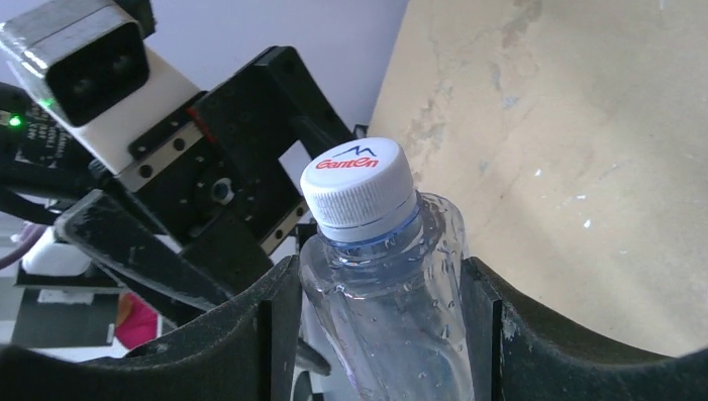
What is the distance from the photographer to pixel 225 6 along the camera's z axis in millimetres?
659

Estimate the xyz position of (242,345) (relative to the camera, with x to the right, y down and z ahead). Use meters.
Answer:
(-0.020, 0.027, 0.080)

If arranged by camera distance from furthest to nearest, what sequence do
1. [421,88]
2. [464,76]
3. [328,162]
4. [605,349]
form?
[421,88]
[464,76]
[328,162]
[605,349]

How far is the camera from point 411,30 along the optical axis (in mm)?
647

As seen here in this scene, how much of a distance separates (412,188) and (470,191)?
0.368m

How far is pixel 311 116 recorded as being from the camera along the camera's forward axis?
23.3cm

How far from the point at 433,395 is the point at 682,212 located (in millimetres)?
215

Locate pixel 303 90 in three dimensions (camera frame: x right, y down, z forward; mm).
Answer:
(-26, -57, 232)

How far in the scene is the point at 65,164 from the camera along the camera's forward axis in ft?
0.781

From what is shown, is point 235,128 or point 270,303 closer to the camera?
point 270,303

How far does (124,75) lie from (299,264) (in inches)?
4.83

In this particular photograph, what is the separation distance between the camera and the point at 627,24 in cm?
29.8

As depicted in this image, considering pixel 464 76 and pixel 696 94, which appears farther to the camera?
pixel 464 76

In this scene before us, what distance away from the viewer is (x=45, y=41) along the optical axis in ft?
0.538

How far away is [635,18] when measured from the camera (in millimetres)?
291

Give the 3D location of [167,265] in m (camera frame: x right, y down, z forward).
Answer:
(-0.079, 0.028, 0.190)

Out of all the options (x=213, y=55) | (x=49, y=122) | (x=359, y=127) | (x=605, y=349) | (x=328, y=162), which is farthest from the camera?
(x=359, y=127)

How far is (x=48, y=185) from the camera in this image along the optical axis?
235mm

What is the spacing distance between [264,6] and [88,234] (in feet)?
1.894

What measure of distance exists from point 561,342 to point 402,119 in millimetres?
608

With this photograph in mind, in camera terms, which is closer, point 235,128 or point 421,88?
point 235,128

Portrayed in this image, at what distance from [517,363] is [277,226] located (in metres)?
0.187

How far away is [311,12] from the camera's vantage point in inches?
27.09
